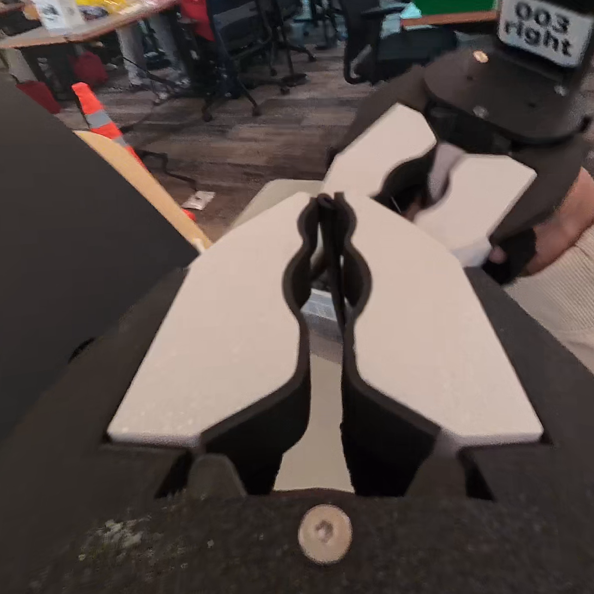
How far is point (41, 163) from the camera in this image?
391 mm

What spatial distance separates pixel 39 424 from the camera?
0.072m

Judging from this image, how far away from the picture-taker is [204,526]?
0.055 m

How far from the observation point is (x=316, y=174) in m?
2.219

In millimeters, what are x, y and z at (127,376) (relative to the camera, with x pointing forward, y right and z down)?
(77, -27, 12)

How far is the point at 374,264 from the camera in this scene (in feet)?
0.311

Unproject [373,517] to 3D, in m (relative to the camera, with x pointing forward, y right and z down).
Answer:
(0.055, 0.009, 0.024)

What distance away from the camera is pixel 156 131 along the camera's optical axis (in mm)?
3125

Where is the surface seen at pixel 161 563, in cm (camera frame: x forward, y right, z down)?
(5.3, -1.4, 2.7)

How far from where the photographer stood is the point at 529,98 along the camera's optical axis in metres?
0.173

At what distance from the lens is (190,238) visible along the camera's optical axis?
463 mm

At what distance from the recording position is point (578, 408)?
6.7 centimetres
